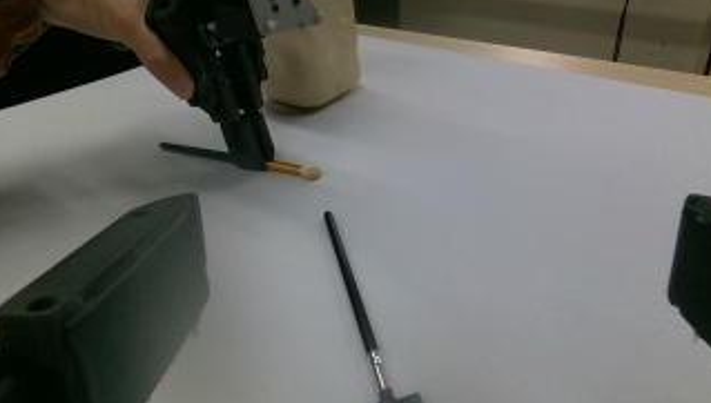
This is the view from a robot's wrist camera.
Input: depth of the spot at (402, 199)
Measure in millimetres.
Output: Roughly 314 mm.
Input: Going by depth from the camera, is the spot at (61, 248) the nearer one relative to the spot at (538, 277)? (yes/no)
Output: No.
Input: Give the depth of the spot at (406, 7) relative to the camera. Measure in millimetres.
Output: Roughly 1751 mm.
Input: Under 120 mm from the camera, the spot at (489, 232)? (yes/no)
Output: No.
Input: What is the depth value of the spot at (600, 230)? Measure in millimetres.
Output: Roughly 263 mm.
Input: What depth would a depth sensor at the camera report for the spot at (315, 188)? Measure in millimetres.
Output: Roughly 340 mm.
